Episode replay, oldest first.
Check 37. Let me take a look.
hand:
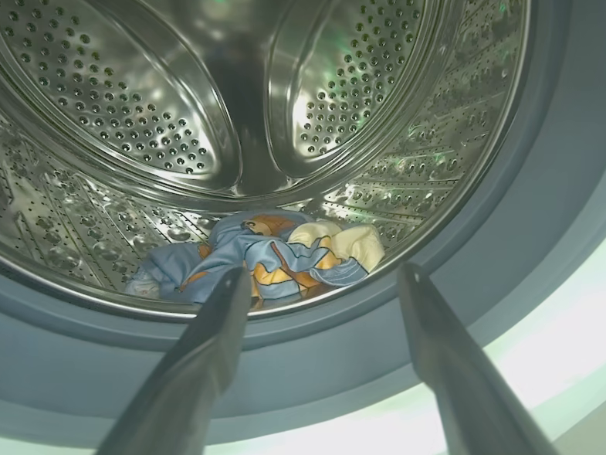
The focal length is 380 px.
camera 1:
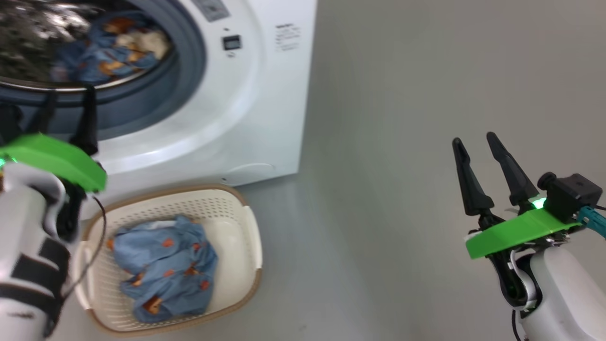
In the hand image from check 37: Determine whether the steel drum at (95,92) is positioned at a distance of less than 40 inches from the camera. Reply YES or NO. YES
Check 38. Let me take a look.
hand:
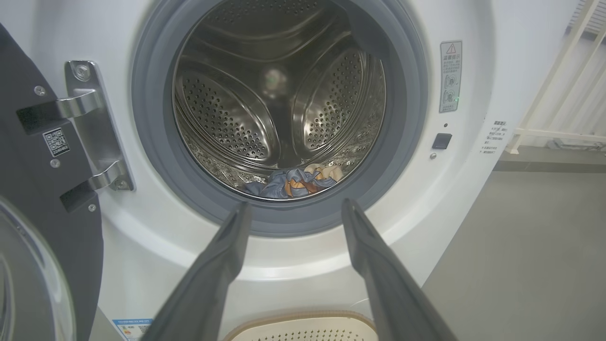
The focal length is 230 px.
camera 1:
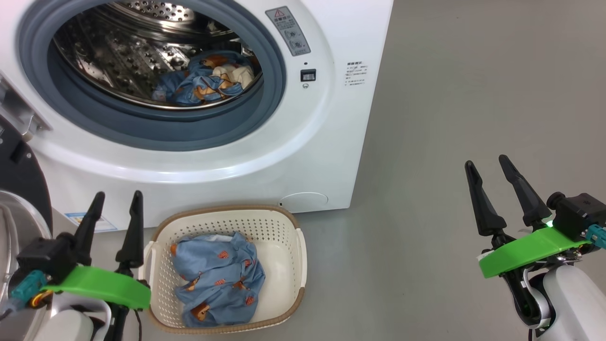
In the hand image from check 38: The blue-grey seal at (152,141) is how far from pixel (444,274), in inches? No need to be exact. 30 inches
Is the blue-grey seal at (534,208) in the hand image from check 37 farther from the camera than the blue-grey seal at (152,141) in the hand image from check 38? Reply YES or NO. NO
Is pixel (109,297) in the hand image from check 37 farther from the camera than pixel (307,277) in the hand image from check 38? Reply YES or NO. NO
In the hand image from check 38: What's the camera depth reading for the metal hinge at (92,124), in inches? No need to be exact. 8 inches
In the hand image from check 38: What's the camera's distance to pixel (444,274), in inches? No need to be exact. 25 inches
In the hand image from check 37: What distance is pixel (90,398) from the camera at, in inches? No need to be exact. 7 inches
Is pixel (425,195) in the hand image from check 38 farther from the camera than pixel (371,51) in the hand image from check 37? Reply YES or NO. NO
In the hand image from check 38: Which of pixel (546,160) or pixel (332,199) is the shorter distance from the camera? pixel (332,199)
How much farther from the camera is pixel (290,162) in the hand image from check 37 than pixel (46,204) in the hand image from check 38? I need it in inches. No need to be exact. 14 inches
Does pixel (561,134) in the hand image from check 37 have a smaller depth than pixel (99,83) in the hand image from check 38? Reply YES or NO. YES
